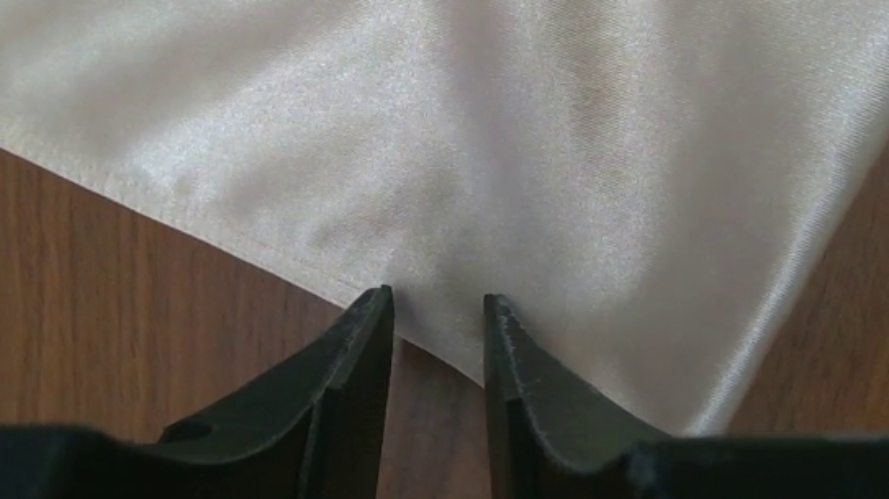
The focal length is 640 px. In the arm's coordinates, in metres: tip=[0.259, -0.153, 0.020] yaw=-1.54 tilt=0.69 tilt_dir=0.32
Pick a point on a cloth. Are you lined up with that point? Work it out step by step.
Cloth: at (580, 61)
Spot straight below the gripper: (445, 296)
Error right in the image ≈ 0.031 m
Error up in the image ≈ 0.056 m
Image right, in the arm's axes = (cos(yaw), sin(yaw)) = (cos(-1.54), sin(-1.54)) = (0.031, -1.000)
Image up, in the arm's axes = (-sin(yaw), cos(yaw)) = (1.000, 0.031)
Move = error right * image right + error up * image up = 0.031 * (0.031, -1.000) + 0.056 * (1.000, 0.031) = (0.057, -0.029) m
New position = tip + move = (0.259, -0.153) + (0.057, -0.029) = (0.316, -0.182) m
Length of the move = sqrt(0.057^2 + (-0.029)^2) = 0.064 m
Lined up (within 0.02 m)? 0.064 >= 0.02, so no
